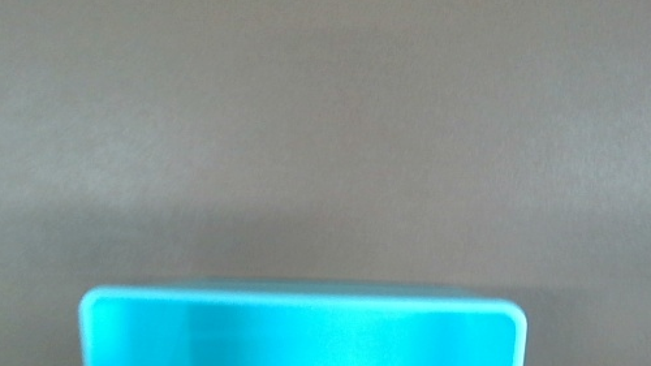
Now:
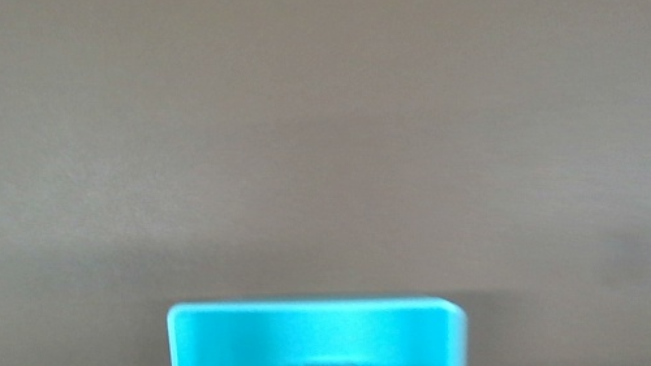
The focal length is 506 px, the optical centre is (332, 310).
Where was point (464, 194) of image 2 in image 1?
[526, 146]
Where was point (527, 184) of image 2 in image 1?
[620, 134]
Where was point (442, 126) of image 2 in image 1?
[501, 45]
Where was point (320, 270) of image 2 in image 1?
[318, 246]
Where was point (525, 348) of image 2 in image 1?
out of view
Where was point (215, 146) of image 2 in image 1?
[177, 64]
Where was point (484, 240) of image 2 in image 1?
[552, 213]
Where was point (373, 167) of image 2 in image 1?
[398, 101]
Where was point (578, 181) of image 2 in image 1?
out of view
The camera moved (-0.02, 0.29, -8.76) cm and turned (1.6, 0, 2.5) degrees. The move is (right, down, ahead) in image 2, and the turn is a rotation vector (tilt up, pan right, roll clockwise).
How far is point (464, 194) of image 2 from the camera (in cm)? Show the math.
In image 1: (526, 146)
Lens distortion: small
With the camera's turn undone = (526, 146) rotated by (-1.6, 0, -2.5) degrees = (517, 153)
Parallax in x = 517 − 464 = 53 px
Pixels from centre = 517 − 332 = 185 px
Depth = (focal length × move right − pixels from centre × move ahead) / parallax = (506 × (-0.02) − 185 × (-8.76)) / 53 = (-10.12 − (-1620.6)) / 53 = 1610.48 / 53 = 30.4 cm
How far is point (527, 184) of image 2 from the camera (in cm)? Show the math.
In image 1: (620, 134)
Lens distortion: small
With the camera's turn undone = (620, 134) rotated by (-1.6, 0, -2.5) degrees = (610, 137)
Parallax in x = 610 − 527 = 83 px
Pixels from centre = 610 − 332 = 278 px
Depth = (focal length × move right − pixels from centre × move ahead) / parallax = (506 × (-0.02) − 278 × (-8.76)) / 83 = (-10.12 − (-2435.28)) / 83 = 2425.16 / 83 = 29.2 cm
